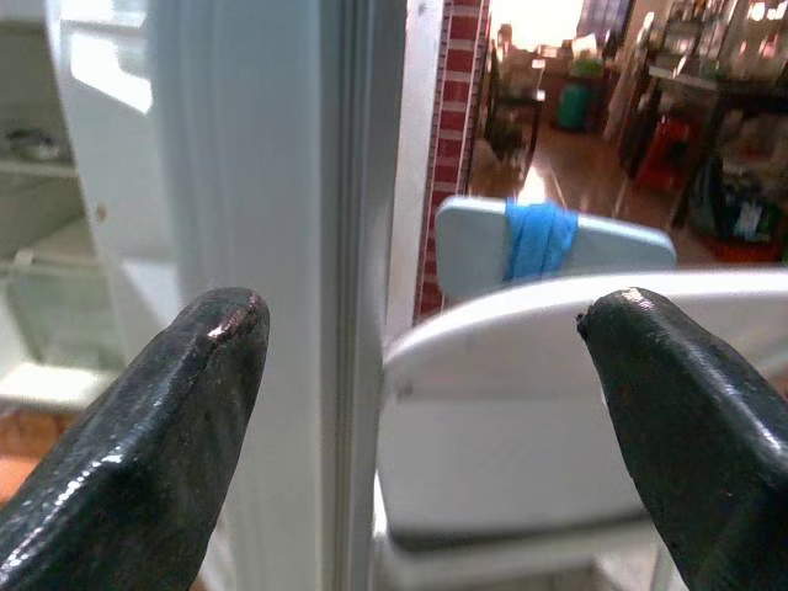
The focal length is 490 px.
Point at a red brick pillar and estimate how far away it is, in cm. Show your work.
Pixel: (452, 95)
Edge pixels: (430, 158), (469, 162)
Span in pixels = sqrt((469 - 430)^2 + (162 - 158)^2) = 39 px
Physical span: about 7.4 cm
Distance = focal length * physical span / span in pixels = 490 * 7.4 / 39 = 93.0 cm
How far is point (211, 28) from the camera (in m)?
0.215
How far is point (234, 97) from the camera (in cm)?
23.3
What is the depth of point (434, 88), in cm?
89.4
